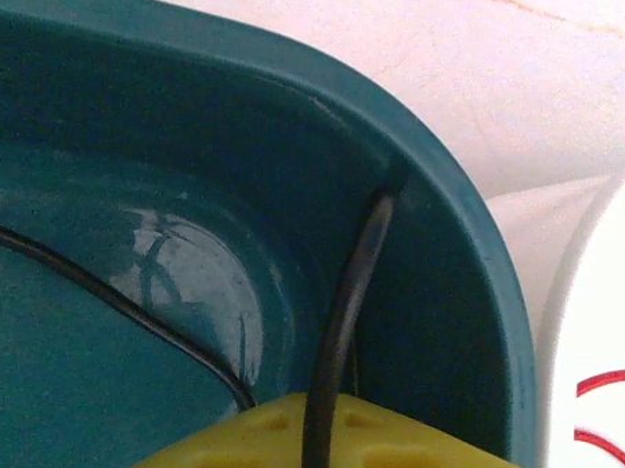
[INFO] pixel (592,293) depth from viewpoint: 8.6 cm
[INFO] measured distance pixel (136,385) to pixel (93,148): 5.0 cm
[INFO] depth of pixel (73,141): 9.6 cm
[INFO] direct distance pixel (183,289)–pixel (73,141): 3.8 cm
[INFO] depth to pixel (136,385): 11.5 cm
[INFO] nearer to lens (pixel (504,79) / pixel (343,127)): pixel (343,127)
